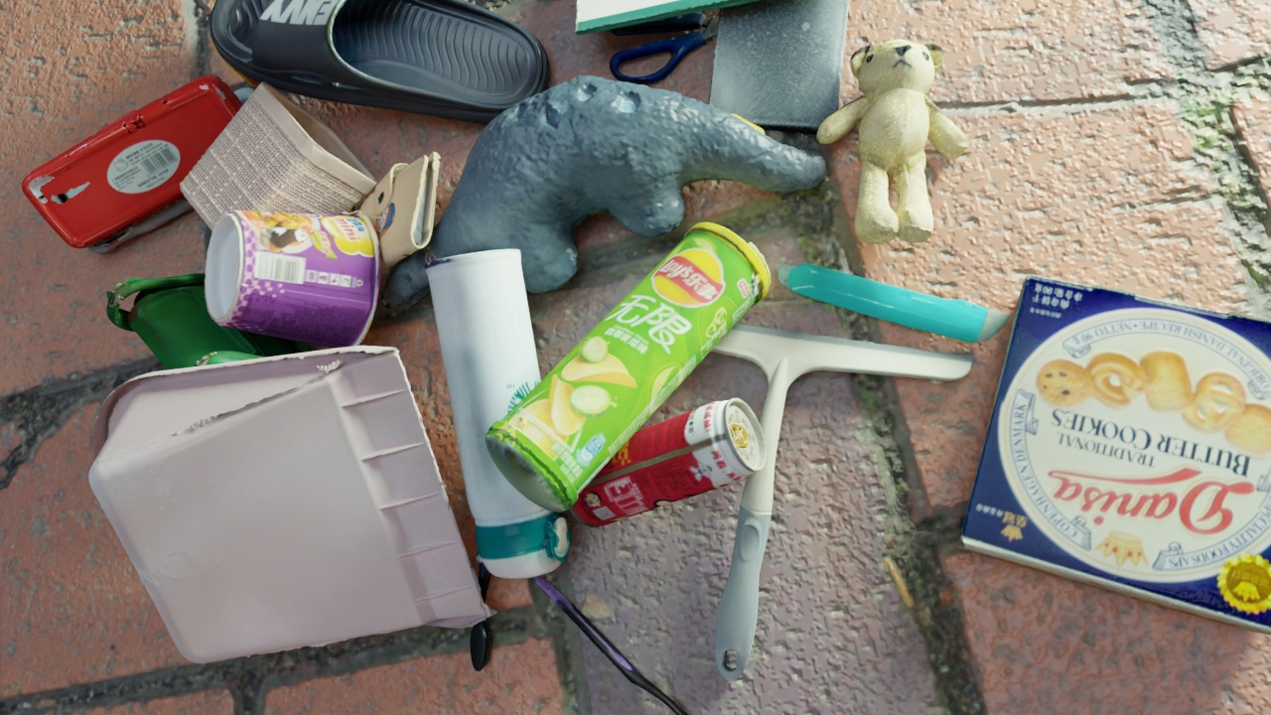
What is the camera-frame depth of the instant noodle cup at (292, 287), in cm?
68.4
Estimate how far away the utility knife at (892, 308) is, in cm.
63.6
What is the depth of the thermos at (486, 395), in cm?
63.5
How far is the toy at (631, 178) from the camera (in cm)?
67.8
